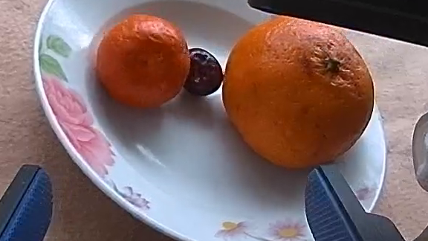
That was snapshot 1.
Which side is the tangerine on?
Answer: left
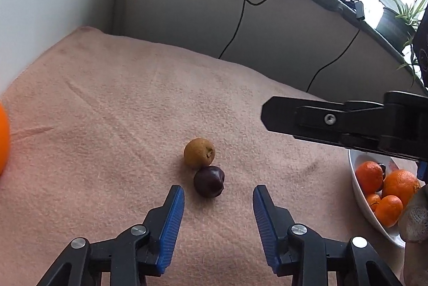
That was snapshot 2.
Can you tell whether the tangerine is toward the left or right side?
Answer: right
